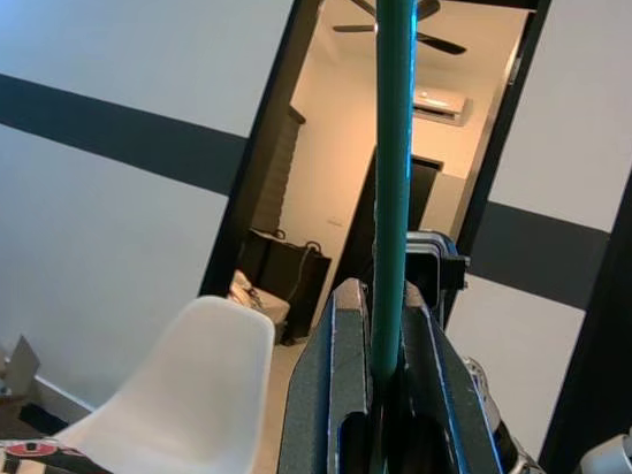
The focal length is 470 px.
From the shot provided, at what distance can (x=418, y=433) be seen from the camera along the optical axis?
2.73 inches

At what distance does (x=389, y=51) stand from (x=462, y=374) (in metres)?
0.051

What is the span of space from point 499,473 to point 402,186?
43 mm

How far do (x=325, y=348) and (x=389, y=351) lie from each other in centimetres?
1.1

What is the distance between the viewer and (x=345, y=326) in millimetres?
83

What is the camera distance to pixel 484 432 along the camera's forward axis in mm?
68

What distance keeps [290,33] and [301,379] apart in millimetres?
1323

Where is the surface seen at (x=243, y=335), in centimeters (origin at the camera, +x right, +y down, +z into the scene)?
(-14.6, 19.6, 94.4)

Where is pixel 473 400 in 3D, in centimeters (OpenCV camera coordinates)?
(2.4, 2.5, 7.2)

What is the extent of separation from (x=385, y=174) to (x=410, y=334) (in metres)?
0.028

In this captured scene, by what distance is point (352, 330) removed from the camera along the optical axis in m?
0.082

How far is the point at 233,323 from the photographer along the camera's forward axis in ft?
3.141

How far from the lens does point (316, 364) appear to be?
7.8 centimetres

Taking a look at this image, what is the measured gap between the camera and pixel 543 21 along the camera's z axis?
0.998m

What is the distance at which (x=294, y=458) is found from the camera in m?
0.066

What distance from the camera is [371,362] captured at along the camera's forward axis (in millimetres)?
78

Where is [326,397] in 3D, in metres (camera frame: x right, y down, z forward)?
(0.001, 0.024, 0.071)
